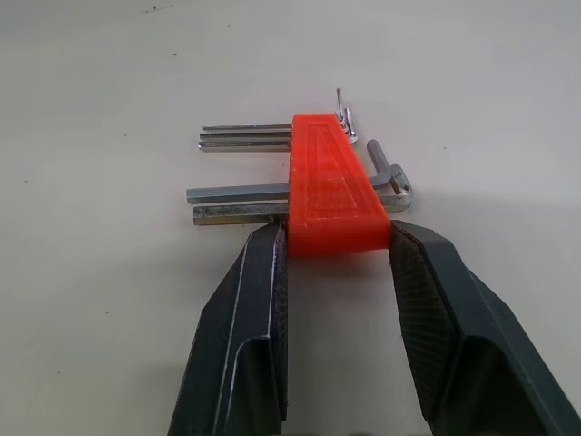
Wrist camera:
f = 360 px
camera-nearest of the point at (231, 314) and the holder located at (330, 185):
The point at (231, 314).
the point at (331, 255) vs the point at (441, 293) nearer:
The point at (441, 293).
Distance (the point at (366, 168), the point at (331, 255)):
35 mm.
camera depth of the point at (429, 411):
67 mm.
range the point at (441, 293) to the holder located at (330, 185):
49 mm.
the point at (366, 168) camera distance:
116 mm.
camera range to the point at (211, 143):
123 mm.
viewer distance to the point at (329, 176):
108 mm.
